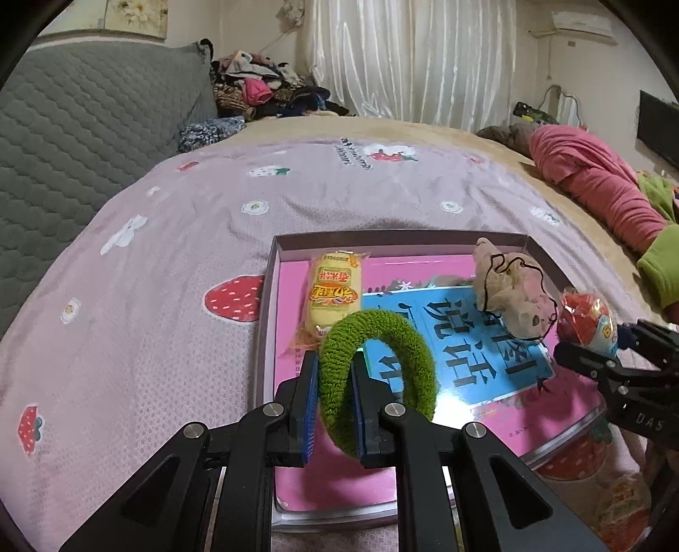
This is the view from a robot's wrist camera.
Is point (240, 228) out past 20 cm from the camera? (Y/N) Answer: Y.
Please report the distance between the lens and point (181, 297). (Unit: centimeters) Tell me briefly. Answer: About 21 cm from the camera.
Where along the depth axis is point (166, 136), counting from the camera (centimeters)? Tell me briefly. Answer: 67 cm from the camera.
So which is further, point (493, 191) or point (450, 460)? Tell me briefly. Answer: It would be point (493, 191).
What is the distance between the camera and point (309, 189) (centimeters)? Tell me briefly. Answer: Roughly 36 cm from the viewpoint.
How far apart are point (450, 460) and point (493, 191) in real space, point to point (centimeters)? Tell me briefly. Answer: 50 cm
